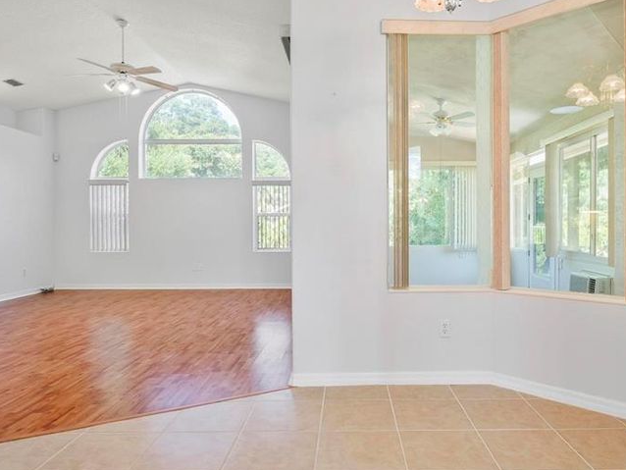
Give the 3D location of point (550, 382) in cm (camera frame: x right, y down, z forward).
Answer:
(160, 98, 273)

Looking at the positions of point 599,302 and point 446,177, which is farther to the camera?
point 446,177

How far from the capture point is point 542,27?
285cm

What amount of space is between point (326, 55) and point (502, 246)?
1.87m

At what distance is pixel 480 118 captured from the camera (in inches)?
123

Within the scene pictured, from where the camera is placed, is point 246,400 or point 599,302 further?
point 246,400

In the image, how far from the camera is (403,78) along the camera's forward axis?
3.11 meters

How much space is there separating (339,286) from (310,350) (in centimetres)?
52

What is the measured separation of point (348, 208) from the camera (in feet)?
10.2

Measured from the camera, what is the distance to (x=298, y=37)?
123 inches

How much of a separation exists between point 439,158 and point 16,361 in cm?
416

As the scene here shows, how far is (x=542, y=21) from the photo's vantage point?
283 cm

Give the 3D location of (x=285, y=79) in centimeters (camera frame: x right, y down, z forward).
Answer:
(-42, -258, 732)

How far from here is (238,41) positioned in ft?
19.9

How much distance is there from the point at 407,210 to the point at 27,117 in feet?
28.6

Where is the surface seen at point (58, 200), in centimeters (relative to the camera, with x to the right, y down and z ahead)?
(-496, -68, 915)

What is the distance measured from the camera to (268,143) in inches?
343

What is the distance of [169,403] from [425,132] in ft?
8.61

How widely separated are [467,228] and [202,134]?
22.6 feet

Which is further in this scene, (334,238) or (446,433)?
(334,238)

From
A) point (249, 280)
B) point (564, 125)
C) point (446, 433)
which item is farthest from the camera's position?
point (249, 280)

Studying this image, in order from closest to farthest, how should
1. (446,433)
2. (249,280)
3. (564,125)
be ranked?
1. (446,433)
2. (564,125)
3. (249,280)

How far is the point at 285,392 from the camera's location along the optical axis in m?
3.06
